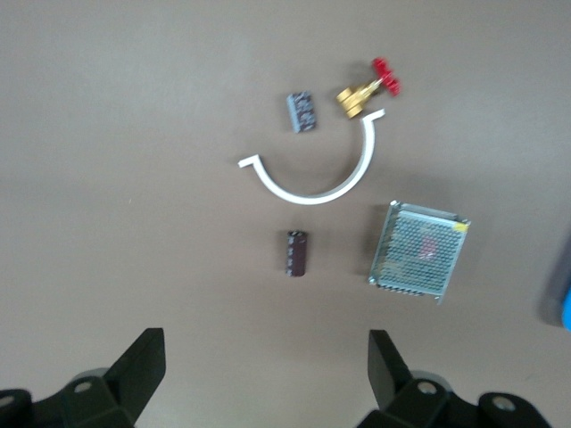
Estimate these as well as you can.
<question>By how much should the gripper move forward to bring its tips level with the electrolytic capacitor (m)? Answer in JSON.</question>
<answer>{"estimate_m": 0.325}</answer>
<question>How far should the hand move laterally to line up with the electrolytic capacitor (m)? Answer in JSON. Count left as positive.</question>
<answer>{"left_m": -0.021}</answer>
